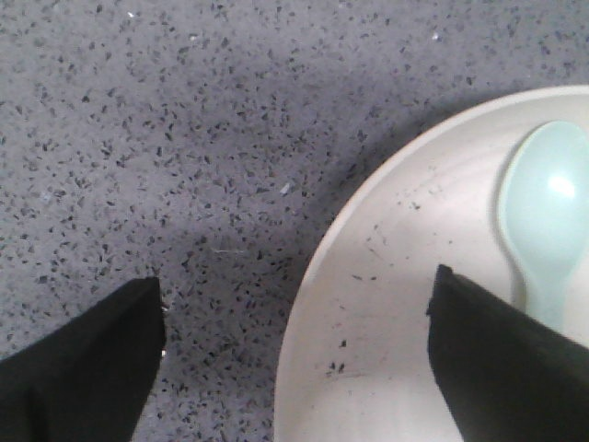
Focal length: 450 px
camera depth of point (367, 374): 16 cm
sensor-to-plate at (405, 267) distance: 16 cm
point (64, 278) vs point (38, 379) nearer: point (38, 379)
